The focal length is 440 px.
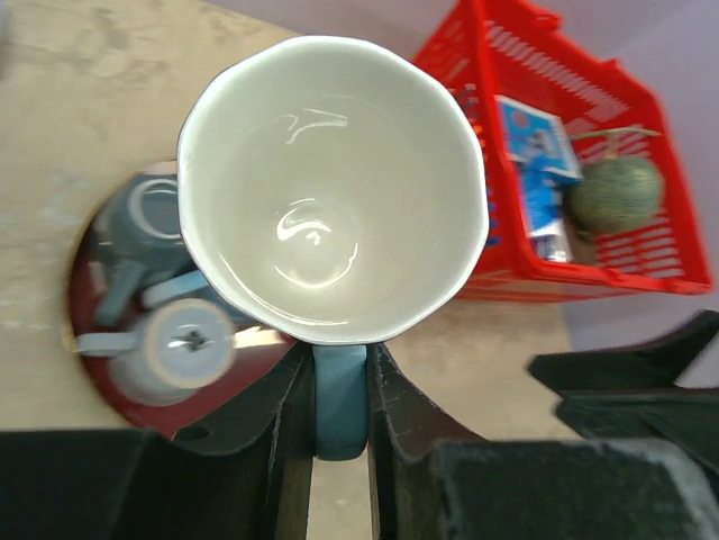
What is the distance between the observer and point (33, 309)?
0.350 metres

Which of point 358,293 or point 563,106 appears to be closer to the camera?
point 358,293

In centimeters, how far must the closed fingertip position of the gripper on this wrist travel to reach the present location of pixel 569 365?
19.2

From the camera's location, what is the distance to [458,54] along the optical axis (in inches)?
17.36

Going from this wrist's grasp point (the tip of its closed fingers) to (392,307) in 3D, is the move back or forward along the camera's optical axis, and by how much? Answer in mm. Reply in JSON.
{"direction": "back", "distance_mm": 25}

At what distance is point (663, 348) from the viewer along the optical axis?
268mm

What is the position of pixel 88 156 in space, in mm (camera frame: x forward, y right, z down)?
(404, -260, -109)

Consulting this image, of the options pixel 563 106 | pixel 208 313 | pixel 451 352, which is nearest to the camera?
pixel 208 313

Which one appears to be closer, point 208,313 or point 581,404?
point 581,404

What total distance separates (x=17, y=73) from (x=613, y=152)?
787mm

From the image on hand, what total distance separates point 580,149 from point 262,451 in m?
0.799

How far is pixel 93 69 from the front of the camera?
1.402 feet

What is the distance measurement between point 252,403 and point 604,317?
2.764ft

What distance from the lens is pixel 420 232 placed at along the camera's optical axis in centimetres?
13.3

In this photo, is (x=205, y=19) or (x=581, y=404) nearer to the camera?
(x=581, y=404)

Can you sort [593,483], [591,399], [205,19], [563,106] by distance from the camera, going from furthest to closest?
[563,106] → [205,19] → [591,399] → [593,483]

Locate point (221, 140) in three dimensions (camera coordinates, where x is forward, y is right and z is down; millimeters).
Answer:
(117, -39, -36)

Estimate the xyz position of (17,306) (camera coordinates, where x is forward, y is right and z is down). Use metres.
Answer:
(0.345, -0.279, 0.026)

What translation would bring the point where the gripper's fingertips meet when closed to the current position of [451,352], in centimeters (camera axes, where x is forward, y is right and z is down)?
(46.5, 12.6, 8.6)

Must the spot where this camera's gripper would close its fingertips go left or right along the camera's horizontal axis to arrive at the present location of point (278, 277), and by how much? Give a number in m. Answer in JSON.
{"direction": "left", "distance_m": 0.020}

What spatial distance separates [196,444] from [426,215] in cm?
9.1

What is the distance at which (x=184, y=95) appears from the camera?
18.77 inches

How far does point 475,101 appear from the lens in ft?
1.348

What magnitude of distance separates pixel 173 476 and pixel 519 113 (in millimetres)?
669

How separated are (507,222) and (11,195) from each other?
16.37 inches

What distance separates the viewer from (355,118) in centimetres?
13.0

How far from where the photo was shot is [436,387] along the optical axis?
0.582 m
